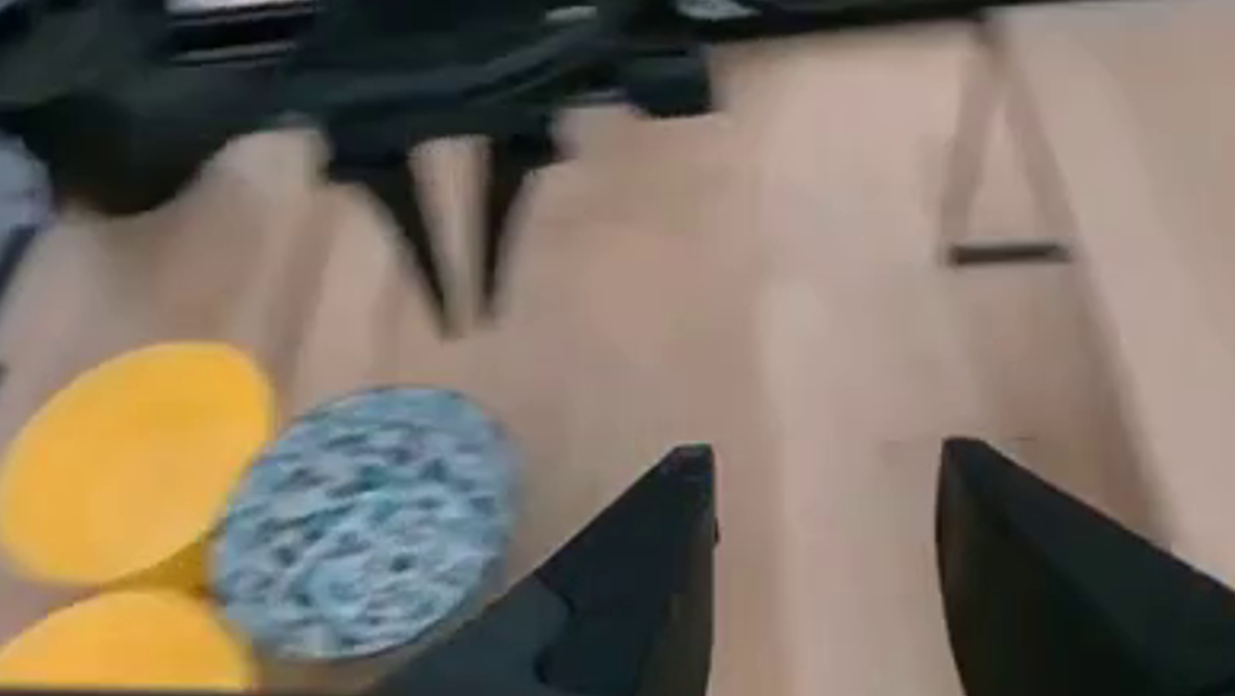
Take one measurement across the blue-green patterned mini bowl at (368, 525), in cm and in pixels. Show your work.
True size ~ 12.3 cm
Edge pixels: (219, 596), (513, 449)
Size in pixels = sqrt((513 - 219)**2 + (596 - 449)**2) = 329 px
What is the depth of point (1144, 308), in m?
0.309
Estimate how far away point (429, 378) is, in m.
0.516
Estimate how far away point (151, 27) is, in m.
0.607
